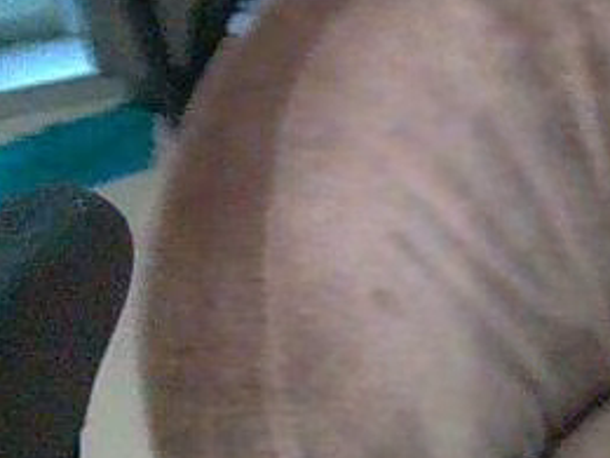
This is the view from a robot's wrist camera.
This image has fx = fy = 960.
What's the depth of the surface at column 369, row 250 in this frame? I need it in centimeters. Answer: 53.9 cm
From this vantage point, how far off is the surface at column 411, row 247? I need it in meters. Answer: 0.559 m
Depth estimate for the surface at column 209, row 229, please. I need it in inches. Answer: 20.9 in
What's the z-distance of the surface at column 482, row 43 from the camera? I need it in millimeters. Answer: 606 mm
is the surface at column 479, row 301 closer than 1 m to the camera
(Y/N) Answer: Y
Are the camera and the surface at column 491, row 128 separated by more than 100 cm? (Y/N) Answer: N
